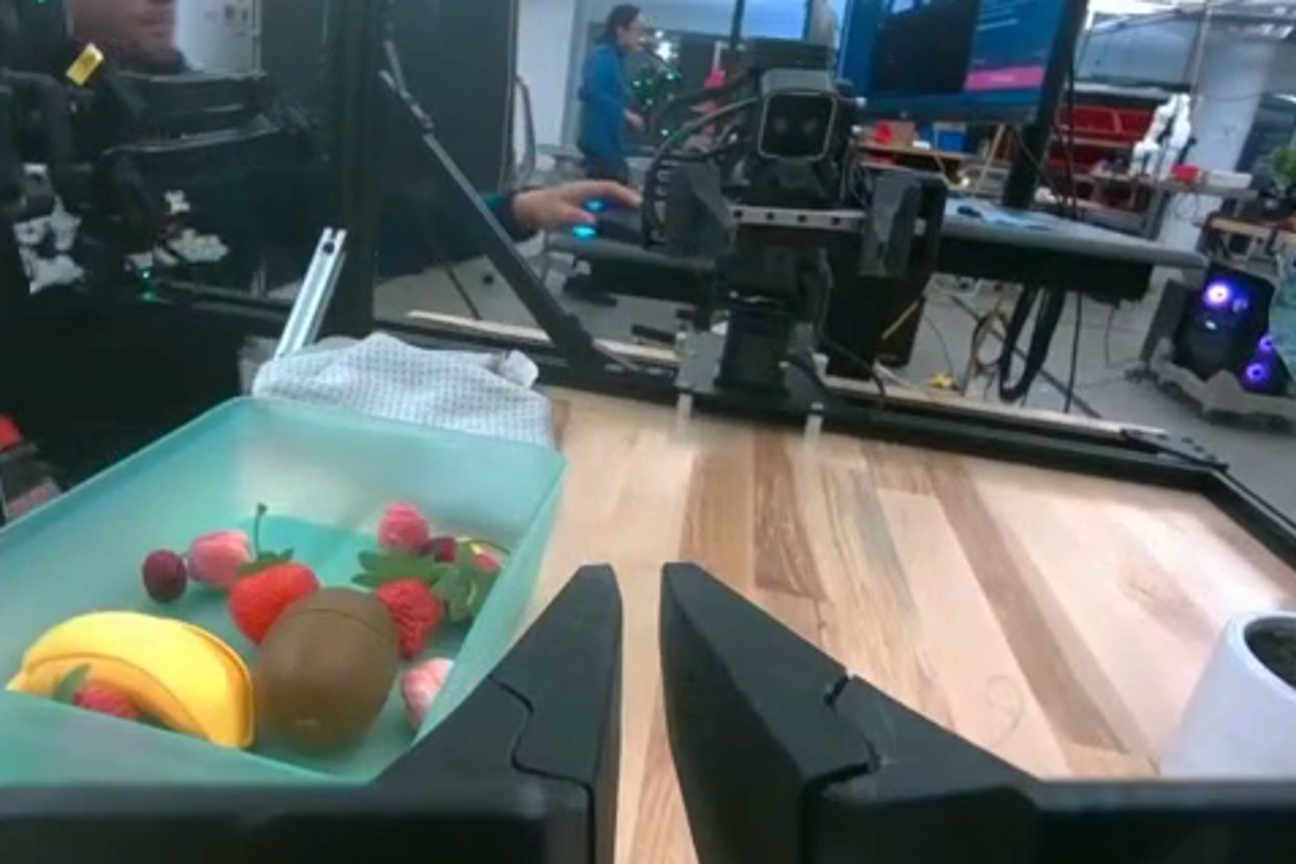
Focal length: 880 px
Give your best guess for how wide the brown round fruit at pixel [324, 661] is.
[1] 51 mm
[2] 109 mm
[3] 235 mm
[4] 504 mm

[1]

Depth to the brown round fruit at pixel [324, 661], please.
[1] 484 mm
[2] 209 mm
[3] 318 mm
[4] 736 mm

[3]

Distance of the red strawberry at pixel [264, 590] relative to the banana at pixel [150, 656]?
[1] 58 mm
[2] 93 mm

[1]

